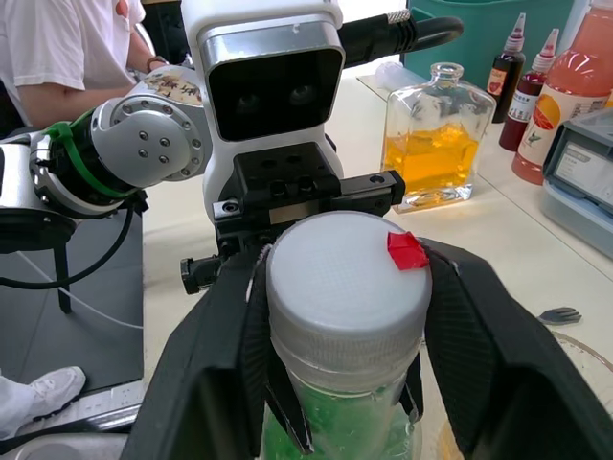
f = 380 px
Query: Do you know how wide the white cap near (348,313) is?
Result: Probably around 3.3 cm.
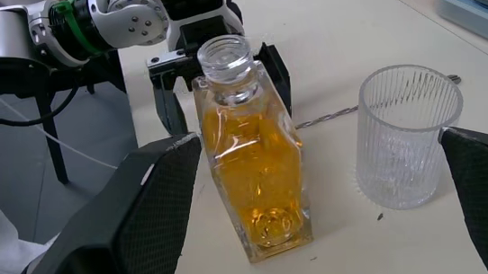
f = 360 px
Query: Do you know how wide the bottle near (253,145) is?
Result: Probably around 5.1 cm.
